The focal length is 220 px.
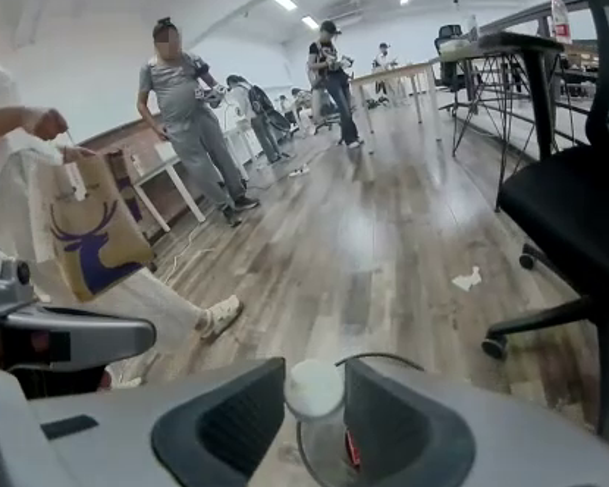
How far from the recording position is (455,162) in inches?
54.15

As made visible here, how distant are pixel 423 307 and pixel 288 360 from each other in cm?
48.3

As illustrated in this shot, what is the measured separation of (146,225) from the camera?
7.710 feet

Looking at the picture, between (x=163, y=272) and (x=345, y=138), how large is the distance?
2466mm

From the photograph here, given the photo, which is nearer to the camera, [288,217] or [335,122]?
[288,217]

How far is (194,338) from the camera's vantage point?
924 mm

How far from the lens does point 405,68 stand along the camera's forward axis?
154.6 centimetres

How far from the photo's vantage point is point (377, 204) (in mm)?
1274

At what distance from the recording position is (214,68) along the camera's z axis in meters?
3.349

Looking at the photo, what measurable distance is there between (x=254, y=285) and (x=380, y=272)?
610 mm

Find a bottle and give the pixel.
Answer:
(317,392)

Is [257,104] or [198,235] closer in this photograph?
[198,235]

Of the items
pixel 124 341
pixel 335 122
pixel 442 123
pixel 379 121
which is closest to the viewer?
pixel 124 341

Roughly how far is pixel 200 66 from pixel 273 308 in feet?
6.309

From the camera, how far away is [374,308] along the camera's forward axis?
72.3 centimetres

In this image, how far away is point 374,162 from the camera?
1.896 meters

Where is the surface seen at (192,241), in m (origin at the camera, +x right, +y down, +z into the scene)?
(-1.036, -0.026, 1.941)

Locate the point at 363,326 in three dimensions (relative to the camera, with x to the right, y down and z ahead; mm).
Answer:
(193, 274, 685)
